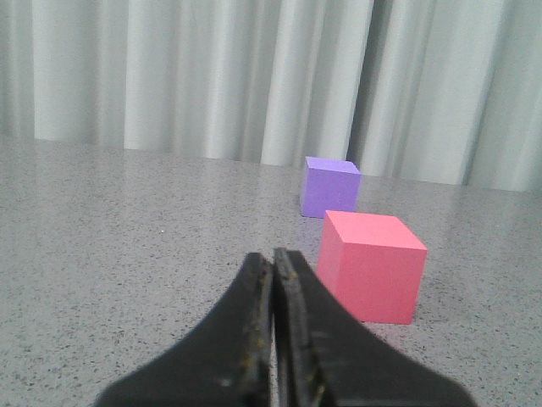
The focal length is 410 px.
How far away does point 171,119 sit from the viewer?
0.72m

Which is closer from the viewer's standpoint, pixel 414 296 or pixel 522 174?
pixel 414 296

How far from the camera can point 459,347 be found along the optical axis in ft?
0.94

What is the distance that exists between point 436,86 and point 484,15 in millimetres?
125

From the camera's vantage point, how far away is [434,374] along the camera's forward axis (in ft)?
0.20

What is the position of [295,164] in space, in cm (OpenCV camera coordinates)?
(4.2, -3.7, 74.4)

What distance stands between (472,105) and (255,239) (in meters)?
0.49

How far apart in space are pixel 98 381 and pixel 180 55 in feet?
1.88

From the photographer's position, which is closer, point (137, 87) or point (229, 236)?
point (229, 236)

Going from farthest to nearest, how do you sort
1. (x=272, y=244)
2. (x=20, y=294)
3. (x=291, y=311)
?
(x=272, y=244) → (x=20, y=294) → (x=291, y=311)

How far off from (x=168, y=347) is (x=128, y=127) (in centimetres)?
50.6

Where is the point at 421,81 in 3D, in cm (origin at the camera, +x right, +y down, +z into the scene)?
(25.9, -17.8, 72.4)

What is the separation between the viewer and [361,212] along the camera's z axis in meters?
0.53

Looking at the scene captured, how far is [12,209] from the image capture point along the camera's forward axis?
1.361ft

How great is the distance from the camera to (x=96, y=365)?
231 mm

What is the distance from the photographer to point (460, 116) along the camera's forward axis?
0.71 m

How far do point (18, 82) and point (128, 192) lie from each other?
0.34 metres

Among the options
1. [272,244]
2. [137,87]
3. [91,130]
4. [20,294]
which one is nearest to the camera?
[20,294]

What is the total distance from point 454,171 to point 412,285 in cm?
50.3

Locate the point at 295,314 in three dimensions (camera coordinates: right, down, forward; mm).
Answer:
(5, 27, 86)

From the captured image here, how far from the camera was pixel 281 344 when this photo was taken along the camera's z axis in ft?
0.33

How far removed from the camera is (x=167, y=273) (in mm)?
331
